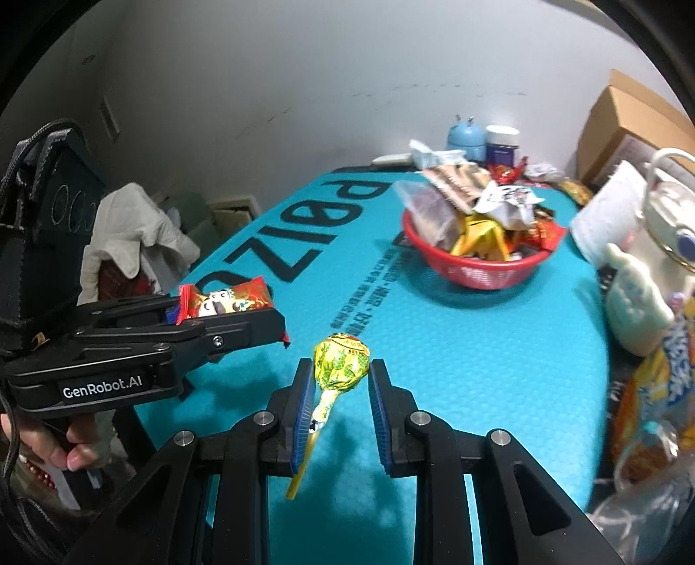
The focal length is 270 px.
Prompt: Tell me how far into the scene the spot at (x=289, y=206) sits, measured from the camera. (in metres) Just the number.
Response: 0.525

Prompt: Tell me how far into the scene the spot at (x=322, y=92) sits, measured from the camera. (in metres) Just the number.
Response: 0.546

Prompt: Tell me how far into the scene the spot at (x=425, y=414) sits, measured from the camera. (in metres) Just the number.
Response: 0.078

